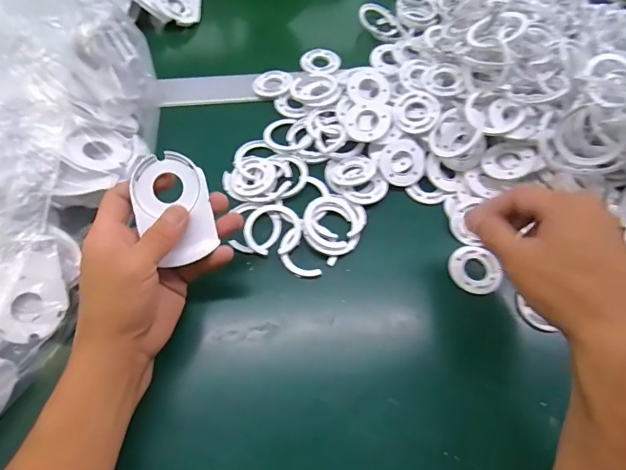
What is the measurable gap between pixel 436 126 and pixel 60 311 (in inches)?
14.42

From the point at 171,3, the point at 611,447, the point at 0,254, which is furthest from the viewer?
the point at 171,3

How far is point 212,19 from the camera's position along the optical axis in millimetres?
962

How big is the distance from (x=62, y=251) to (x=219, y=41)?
32.47 inches

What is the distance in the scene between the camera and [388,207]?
1.297ft

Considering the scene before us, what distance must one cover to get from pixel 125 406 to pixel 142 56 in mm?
325

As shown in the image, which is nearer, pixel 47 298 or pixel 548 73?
pixel 47 298

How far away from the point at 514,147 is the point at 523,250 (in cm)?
16.2

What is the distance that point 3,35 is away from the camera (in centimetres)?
48.1

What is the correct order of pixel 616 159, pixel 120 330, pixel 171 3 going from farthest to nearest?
1. pixel 171 3
2. pixel 616 159
3. pixel 120 330

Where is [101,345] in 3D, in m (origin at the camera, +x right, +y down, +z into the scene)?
(-0.138, 0.072, 0.265)

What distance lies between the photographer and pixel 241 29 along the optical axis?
3.282 ft

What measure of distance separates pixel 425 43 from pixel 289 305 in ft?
1.04

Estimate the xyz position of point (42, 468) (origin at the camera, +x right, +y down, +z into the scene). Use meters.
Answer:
(-0.155, 0.133, 0.233)

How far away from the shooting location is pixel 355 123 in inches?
15.71

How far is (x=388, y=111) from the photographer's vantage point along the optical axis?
1.306 feet

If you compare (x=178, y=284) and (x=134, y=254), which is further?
(x=178, y=284)

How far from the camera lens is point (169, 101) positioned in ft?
1.44

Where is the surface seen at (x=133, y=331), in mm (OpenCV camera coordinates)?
(-120, 64, 271)

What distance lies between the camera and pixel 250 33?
39.80 inches

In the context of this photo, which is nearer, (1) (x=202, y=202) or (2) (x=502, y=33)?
(1) (x=202, y=202)

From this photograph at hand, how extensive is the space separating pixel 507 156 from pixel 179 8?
42.1 cm

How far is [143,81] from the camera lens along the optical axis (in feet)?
1.39
